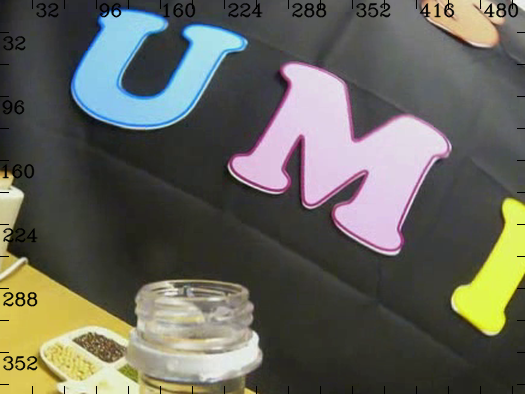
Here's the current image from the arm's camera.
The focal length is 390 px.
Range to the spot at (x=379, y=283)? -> 26.1 inches.
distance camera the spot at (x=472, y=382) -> 25.4 inches.
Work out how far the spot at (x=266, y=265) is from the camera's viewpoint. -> 26.1 inches.
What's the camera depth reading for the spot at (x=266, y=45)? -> 28.1 inches.
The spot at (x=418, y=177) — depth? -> 27.1 inches.
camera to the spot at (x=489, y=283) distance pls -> 26.4 inches.
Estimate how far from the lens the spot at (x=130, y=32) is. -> 28.2 inches.
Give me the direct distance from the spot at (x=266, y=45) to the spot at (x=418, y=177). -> 15.2 inches.
